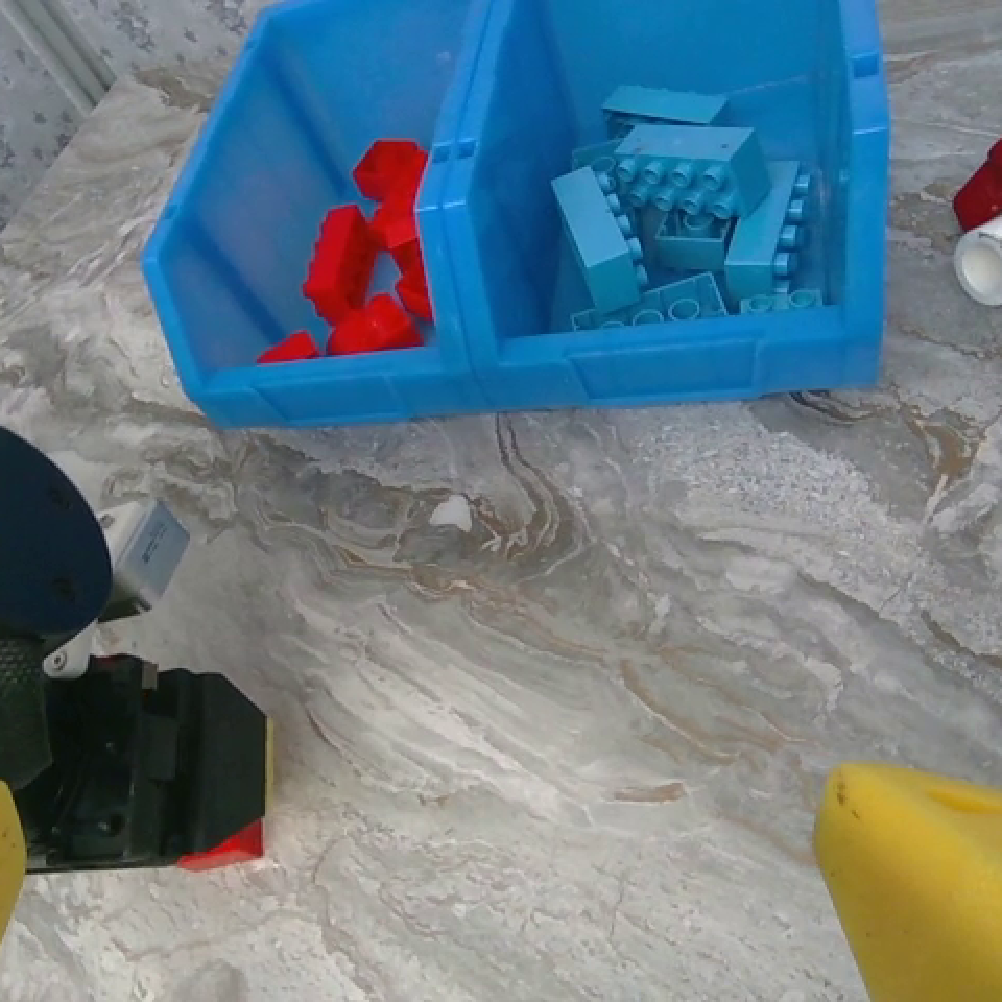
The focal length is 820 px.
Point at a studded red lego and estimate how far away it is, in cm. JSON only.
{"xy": [376, 328], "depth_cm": 42.7}
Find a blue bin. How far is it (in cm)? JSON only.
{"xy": [335, 74], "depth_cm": 48.2}
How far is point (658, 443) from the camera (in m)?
0.356
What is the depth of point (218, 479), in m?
0.448
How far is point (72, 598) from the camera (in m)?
0.184
